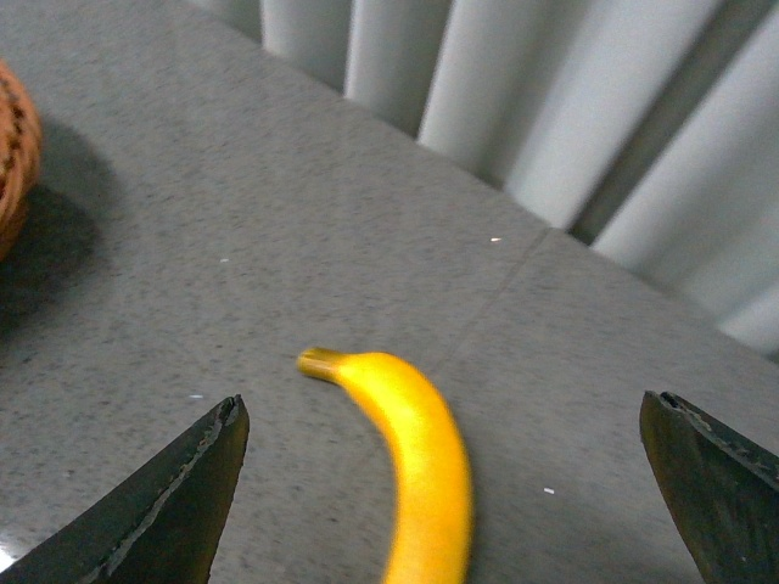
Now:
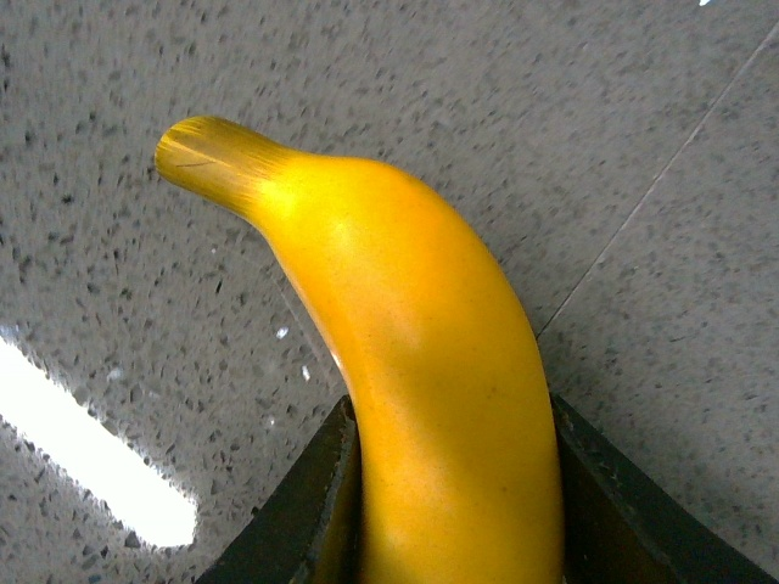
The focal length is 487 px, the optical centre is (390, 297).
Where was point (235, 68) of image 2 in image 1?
[279, 292]
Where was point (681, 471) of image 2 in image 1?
[498, 455]
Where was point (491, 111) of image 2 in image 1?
[393, 300]
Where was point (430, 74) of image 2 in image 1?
[365, 287]
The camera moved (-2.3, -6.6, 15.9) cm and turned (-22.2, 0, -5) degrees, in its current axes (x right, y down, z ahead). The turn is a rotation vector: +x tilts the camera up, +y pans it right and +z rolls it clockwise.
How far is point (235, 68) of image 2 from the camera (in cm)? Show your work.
Match in image 1: (279, 292)
Lens distortion: small
Corrected for the turn = (279, 292) rotated by (22.2, 0, 5) degrees = (279, 82)
Parallax in x = 279 - 235 = 44 px
Pixels from centre = 279 - 390 = -111 px
Depth = (focal length × move right - pixels from centre × move ahead) / parallax = (487 × (-2.3) - (-111) × 15.9) / 44 = (-1120.1 - (-1764.9)) / 44 = 644.8 / 44 = 14.7 cm
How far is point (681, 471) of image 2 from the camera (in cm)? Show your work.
Match in image 1: (498, 455)
Lens distortion: small
Corrected for the turn = (498, 455) rotated by (22.2, 0, 5) degrees = (487, 270)
Parallax in y = 270 - 471 = -201 px
Pixels from centre = 270 - 297 = -27 px
Depth = (focal length × move down - pixels from centre × move ahead) / parallax = (487 × (-6.6) - (-27) × 15.9) / (-201) = (-3214.2 - (-429.3)) / (-201) = -2784.9 / (-201) = 13.9 cm
